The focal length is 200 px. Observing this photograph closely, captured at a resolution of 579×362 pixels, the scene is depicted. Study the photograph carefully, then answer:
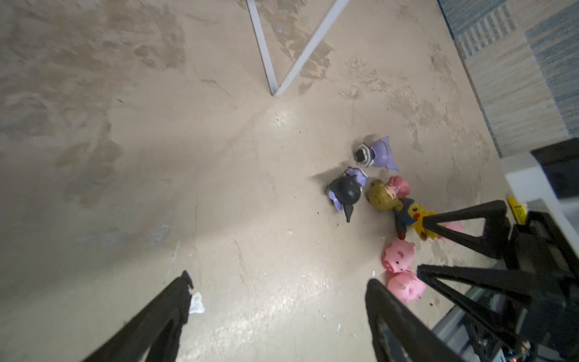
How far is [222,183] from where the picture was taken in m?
0.22

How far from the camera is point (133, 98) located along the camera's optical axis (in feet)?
0.67

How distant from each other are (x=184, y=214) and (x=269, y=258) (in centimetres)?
10.0

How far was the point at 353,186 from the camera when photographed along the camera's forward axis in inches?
9.96

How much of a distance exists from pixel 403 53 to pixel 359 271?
0.42 metres

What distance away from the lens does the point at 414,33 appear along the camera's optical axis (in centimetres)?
46.2

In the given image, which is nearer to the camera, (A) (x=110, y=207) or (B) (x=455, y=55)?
(A) (x=110, y=207)

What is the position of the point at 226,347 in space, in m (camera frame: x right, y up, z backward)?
(-0.049, -0.153, -0.192)

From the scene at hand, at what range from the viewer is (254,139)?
0.25 metres

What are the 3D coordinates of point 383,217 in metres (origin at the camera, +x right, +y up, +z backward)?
(0.160, -0.061, -0.307)

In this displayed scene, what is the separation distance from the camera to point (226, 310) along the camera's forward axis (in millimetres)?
198

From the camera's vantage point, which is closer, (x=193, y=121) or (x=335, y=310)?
(x=193, y=121)

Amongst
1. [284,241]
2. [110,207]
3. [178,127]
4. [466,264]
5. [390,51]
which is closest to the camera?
[110,207]

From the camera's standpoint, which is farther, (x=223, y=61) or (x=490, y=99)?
(x=490, y=99)

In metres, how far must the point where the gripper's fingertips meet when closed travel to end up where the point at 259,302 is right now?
0.14

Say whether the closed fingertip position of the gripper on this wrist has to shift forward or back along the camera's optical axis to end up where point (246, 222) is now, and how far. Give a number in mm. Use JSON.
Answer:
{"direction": "forward", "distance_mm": 129}

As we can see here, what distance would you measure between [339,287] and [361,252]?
0.181 ft

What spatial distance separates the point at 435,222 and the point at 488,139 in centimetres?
42.6

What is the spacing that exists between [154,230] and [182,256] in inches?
1.39

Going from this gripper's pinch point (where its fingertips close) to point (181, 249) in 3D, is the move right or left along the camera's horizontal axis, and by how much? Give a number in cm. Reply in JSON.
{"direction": "left", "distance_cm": 9.1}

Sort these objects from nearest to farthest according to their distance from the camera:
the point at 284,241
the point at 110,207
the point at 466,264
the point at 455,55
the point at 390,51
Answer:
the point at 110,207 → the point at 284,241 → the point at 466,264 → the point at 390,51 → the point at 455,55

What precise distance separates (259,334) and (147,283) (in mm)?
118

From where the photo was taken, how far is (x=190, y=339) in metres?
0.18

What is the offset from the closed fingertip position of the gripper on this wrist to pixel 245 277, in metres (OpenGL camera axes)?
(-0.033, -0.050, -0.116)

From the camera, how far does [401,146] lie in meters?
0.36

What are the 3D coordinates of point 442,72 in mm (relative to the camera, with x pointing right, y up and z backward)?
(392, 226, -480)

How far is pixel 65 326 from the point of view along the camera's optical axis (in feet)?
0.50
